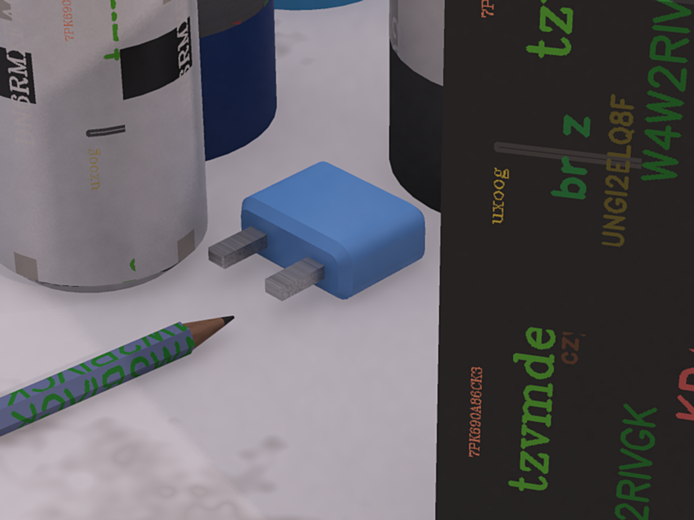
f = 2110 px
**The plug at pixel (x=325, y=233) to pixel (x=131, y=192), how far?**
about 5.1 centimetres

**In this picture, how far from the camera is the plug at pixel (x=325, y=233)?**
about 54.8 centimetres

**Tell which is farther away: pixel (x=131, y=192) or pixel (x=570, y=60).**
pixel (x=131, y=192)

